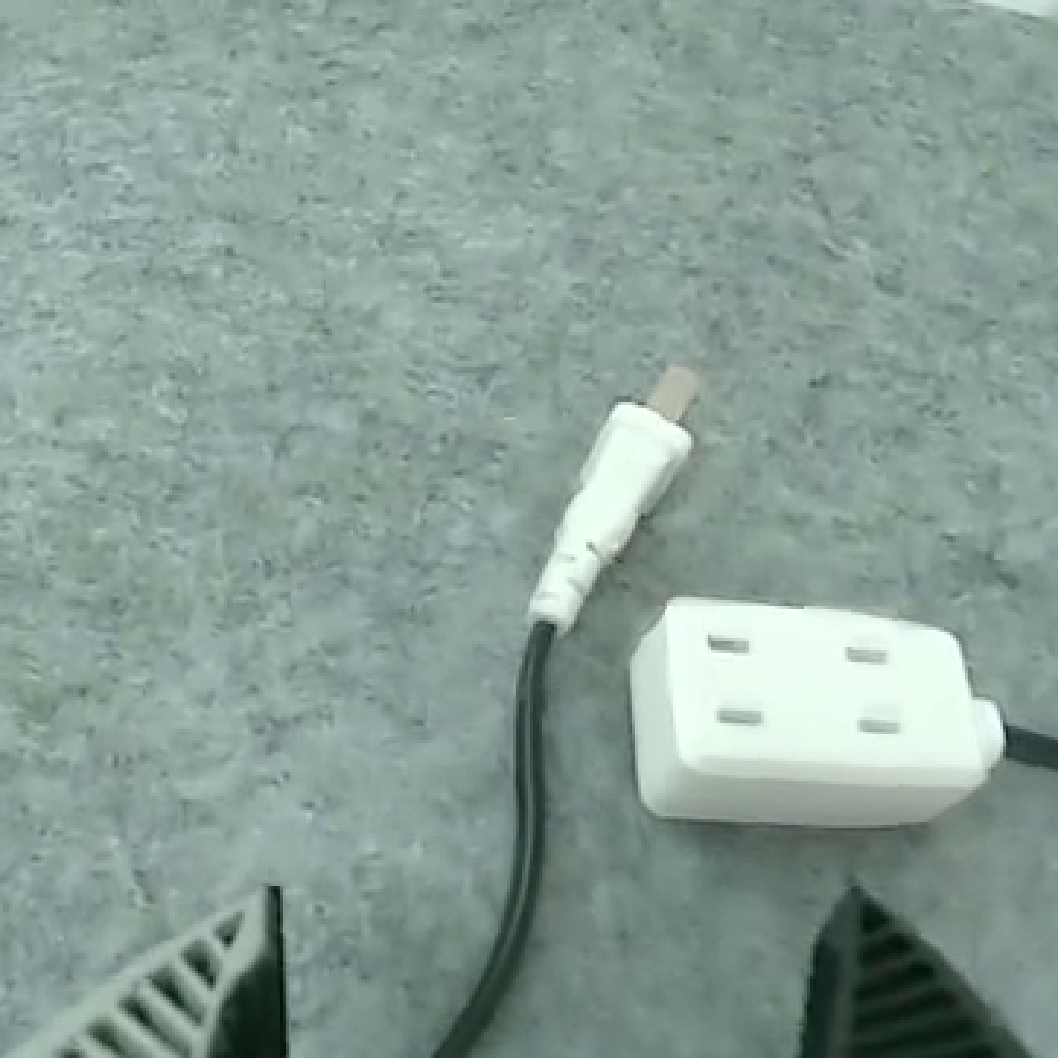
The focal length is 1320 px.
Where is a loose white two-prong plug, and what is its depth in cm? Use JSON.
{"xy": [625, 473], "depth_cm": 20.6}
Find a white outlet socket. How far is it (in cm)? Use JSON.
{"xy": [805, 709], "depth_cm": 18.1}
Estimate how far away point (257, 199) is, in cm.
23.3
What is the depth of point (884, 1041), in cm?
10.8
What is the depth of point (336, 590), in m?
0.20
